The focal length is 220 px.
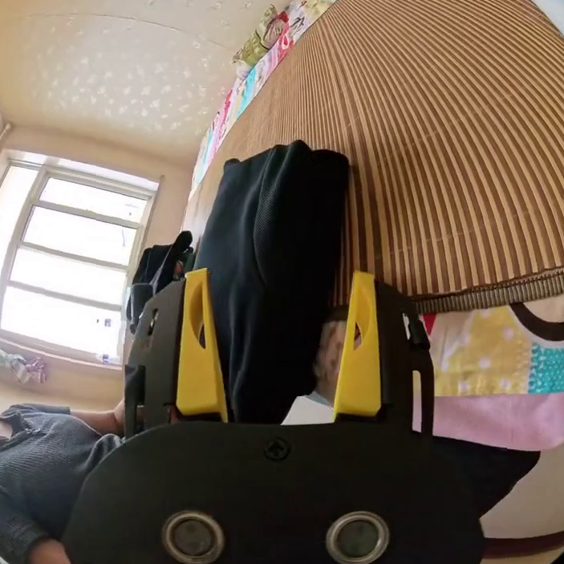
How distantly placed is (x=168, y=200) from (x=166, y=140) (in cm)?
66.2

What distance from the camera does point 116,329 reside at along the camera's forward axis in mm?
1871

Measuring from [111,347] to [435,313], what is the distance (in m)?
2.54

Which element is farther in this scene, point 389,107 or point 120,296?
point 120,296

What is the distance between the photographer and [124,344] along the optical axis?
1779 millimetres

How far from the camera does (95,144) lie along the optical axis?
171.1 centimetres

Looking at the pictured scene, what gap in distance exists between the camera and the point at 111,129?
161.6 cm

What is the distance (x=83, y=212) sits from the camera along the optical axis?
180.5cm

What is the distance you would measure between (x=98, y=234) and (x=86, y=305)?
761 mm

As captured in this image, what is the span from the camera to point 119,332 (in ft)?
6.14

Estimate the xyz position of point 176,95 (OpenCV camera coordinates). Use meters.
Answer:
(-0.915, -1.613, 1.419)

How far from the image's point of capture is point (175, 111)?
1.57 m

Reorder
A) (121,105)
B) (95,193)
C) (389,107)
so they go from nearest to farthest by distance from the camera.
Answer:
(389,107)
(121,105)
(95,193)

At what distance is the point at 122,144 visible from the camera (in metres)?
1.83

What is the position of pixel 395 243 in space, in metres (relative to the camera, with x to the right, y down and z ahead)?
(0.101, -0.034, 0.186)

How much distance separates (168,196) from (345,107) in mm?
2428

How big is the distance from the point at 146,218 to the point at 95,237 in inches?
24.42

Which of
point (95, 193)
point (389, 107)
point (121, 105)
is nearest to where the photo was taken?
point (389, 107)

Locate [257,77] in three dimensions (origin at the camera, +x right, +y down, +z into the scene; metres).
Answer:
(-0.127, -1.096, 0.905)

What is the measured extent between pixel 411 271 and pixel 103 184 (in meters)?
2.97

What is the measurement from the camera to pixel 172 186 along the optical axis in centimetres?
220.8

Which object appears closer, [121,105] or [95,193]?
[121,105]
